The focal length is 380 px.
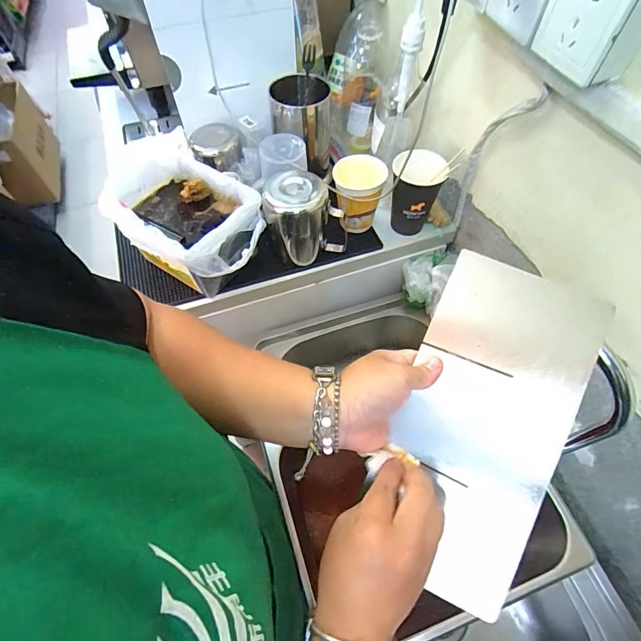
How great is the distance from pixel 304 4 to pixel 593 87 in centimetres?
53.8

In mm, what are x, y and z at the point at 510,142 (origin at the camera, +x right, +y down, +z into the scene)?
(271, -254, 549)

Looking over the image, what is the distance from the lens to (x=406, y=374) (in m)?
0.31

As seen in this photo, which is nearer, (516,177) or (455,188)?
(516,177)

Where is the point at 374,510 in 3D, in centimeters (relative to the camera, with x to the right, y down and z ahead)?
(3.9, 13.6, 27.5)

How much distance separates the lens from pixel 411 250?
71.6 centimetres

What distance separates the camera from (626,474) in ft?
1.71

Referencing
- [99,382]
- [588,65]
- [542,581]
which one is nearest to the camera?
[99,382]

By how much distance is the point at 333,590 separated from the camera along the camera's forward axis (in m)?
0.26

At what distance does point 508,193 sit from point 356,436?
1.544 feet

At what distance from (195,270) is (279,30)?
455 mm

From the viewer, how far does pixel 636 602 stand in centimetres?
56.5

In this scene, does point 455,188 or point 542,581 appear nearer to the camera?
point 542,581

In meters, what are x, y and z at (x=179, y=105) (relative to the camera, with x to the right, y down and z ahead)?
(-0.246, -0.376, 0.675)

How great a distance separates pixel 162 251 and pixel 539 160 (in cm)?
52.4

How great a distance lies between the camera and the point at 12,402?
15.0 cm

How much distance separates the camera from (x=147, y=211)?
24.32 inches

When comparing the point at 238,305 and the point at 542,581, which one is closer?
the point at 542,581

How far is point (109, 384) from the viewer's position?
19.7 cm

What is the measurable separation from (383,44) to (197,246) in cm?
61.2

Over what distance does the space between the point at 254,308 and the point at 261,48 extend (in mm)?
475

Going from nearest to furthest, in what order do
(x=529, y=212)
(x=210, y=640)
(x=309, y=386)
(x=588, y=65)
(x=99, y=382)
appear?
(x=210, y=640), (x=99, y=382), (x=309, y=386), (x=588, y=65), (x=529, y=212)

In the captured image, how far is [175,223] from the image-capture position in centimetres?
60.5
